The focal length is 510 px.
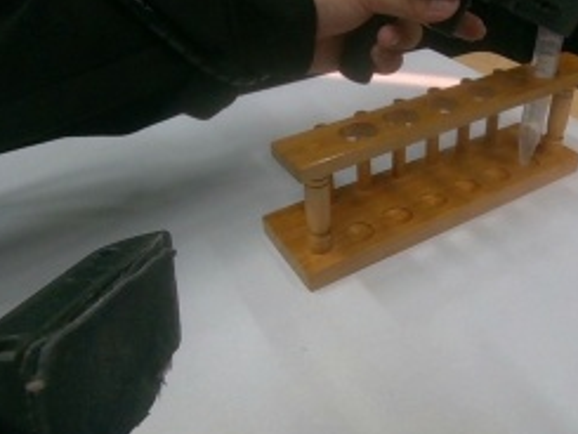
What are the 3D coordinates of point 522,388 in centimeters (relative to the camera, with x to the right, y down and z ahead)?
(11.4, 8.4, 23.6)

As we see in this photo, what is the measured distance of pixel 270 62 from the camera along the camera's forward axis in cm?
31.0

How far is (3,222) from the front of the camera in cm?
40.6

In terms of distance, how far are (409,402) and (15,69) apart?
0.248m

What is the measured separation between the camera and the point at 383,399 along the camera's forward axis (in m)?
0.243

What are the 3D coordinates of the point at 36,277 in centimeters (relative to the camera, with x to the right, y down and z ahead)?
(-15.7, 3.8, 35.1)

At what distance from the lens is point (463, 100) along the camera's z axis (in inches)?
11.95

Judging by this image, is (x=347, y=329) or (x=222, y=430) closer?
(x=222, y=430)

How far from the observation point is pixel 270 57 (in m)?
0.307

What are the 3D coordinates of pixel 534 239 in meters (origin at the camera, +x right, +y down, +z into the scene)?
(0.163, 0.015, 0.321)

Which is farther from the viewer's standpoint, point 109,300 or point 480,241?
point 480,241

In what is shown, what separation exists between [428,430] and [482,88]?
211 mm

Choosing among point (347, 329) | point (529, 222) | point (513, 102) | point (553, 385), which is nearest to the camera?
point (553, 385)

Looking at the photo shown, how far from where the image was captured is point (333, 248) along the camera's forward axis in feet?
1.030

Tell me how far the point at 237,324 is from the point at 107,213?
159mm

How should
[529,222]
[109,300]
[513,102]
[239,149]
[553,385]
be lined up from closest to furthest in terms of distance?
[109,300], [553,385], [513,102], [529,222], [239,149]

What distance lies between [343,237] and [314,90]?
0.858ft

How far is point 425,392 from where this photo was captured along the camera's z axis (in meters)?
0.243

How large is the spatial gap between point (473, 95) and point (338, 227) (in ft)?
0.400

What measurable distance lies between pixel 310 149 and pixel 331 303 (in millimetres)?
91

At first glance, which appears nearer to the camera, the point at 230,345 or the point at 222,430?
the point at 222,430

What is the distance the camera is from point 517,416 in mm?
225

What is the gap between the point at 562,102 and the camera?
1.139ft
